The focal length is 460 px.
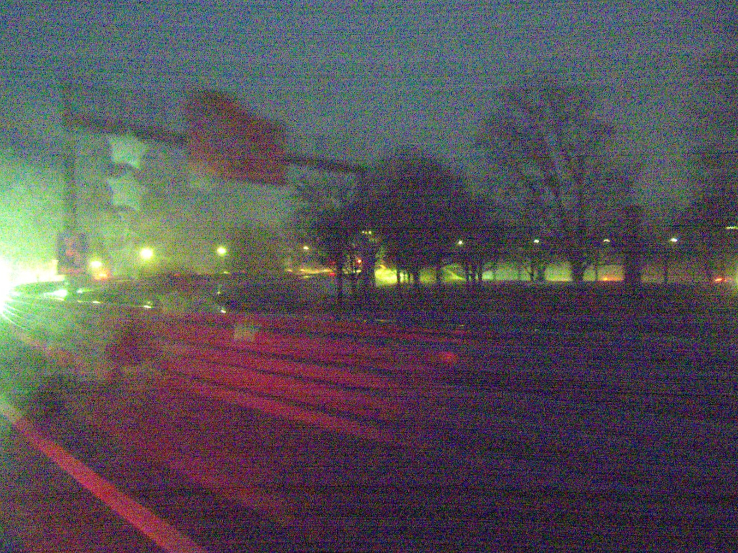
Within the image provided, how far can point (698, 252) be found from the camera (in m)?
20.1

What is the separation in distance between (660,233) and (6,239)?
31250mm

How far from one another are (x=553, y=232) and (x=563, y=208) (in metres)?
5.55

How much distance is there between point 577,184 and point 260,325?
37.2m

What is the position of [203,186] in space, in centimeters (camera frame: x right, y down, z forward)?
(-581, -308, 1575)

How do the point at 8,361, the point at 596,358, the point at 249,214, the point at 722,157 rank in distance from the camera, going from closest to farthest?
the point at 596,358 → the point at 8,361 → the point at 249,214 → the point at 722,157

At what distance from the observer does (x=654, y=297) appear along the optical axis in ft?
139

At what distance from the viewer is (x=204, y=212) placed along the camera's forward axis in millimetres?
15958

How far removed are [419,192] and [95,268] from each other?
61.1ft

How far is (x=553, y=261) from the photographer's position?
35.1 meters

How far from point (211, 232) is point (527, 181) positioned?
97.4 ft

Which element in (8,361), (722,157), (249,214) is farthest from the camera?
(722,157)

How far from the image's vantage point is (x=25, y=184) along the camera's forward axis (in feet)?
40.0

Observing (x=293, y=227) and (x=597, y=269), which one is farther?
(x=293, y=227)

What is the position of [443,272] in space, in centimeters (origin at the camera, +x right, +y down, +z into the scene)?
(478, -29, 3035)

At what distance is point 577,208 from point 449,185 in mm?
16057

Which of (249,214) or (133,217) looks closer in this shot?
(133,217)

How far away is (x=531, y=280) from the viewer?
226 feet

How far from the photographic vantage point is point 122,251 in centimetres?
1356

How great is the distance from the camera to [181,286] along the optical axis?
61.7 metres

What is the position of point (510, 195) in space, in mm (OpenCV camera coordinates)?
(11008, -6183, 36822)

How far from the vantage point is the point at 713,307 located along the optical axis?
116 ft

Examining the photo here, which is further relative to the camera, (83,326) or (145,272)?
(145,272)
